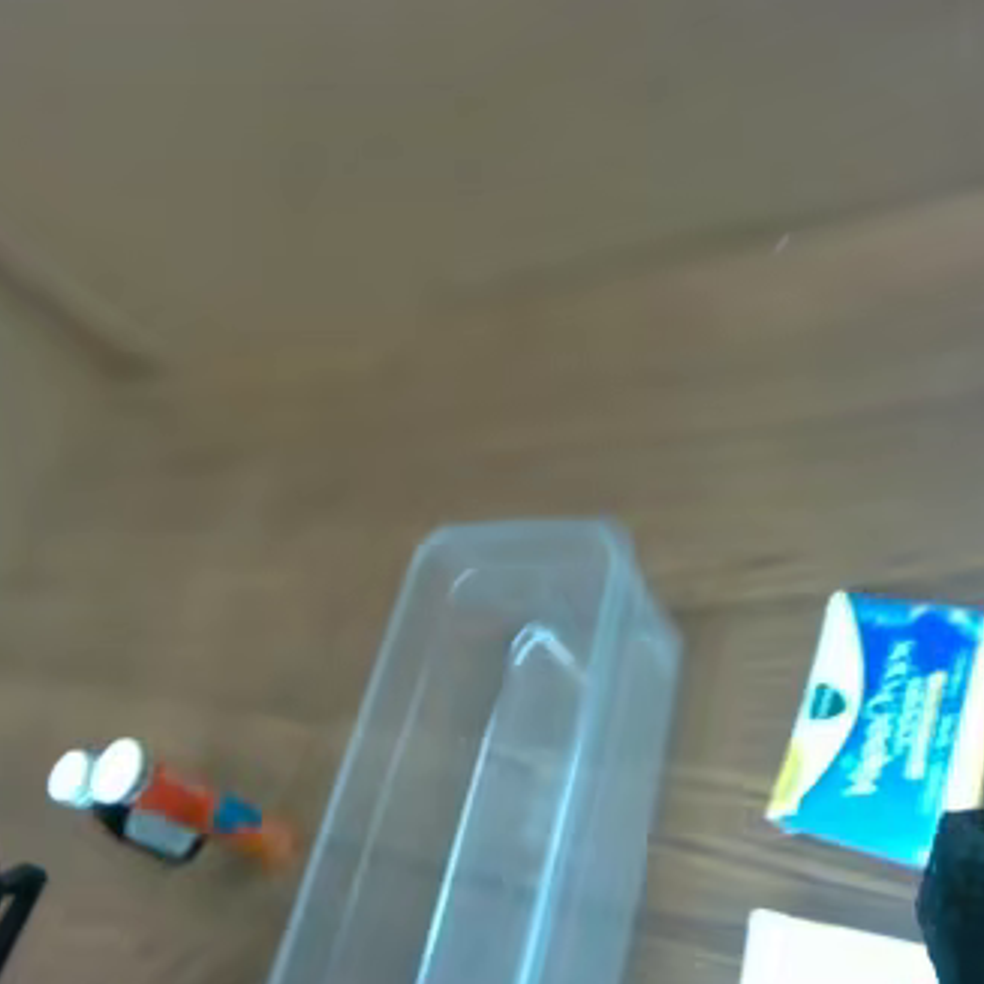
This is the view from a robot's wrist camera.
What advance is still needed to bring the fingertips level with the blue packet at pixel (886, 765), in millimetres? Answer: Approx. 257 mm.
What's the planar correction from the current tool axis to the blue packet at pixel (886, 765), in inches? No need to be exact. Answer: Right 7 in, down 8 in.
